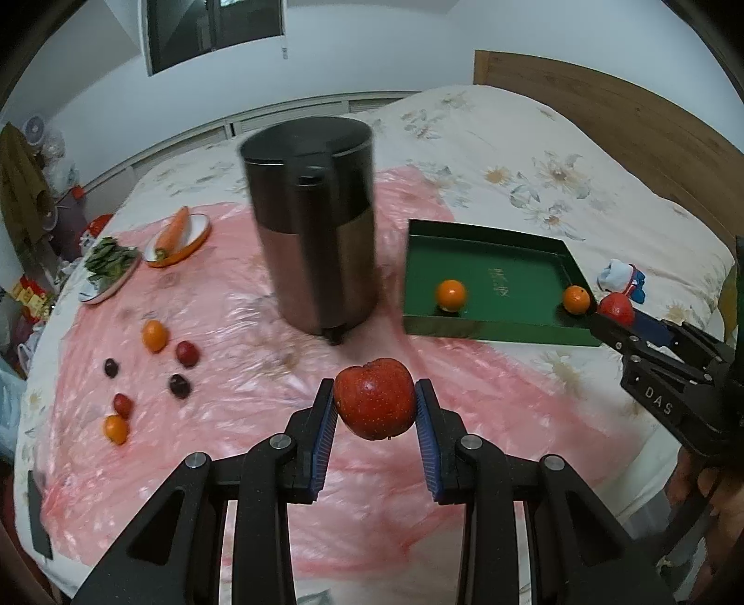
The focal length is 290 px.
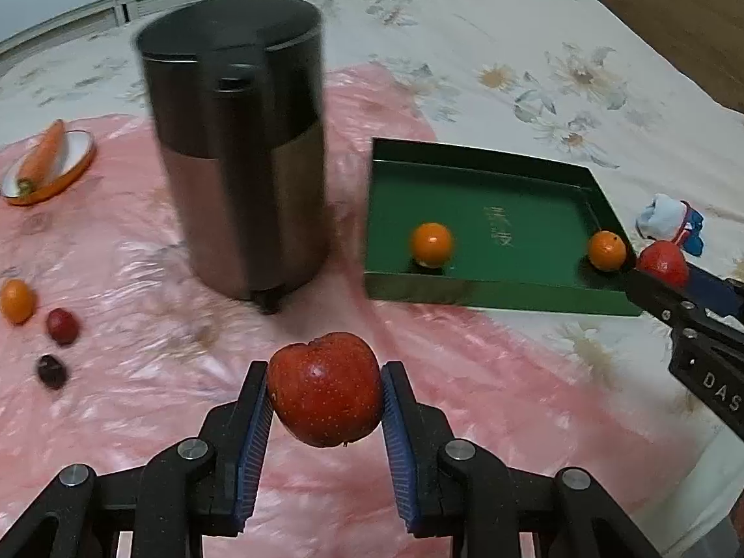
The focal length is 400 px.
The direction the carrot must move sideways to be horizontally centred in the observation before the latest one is right.
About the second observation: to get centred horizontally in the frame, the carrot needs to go right.
